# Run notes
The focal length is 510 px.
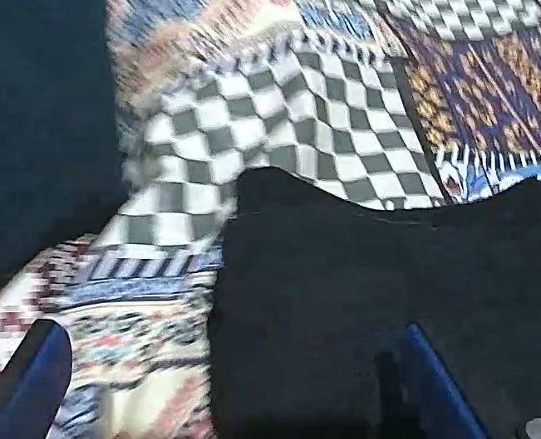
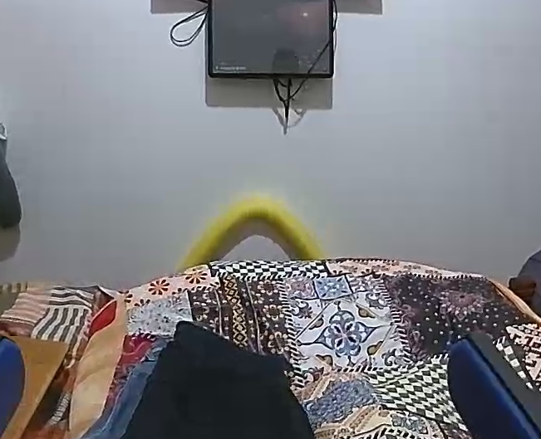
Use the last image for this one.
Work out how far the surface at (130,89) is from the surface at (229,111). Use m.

0.34

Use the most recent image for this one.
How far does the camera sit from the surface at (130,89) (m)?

1.62

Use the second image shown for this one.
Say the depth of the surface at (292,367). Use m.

0.84

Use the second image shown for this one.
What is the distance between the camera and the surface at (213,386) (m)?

0.69

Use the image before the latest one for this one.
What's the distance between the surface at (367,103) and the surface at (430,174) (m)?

0.05

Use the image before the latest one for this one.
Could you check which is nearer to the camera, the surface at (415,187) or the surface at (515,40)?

surface at (415,187)

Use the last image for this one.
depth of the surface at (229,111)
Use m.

1.66

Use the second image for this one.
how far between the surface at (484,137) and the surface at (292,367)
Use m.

1.27

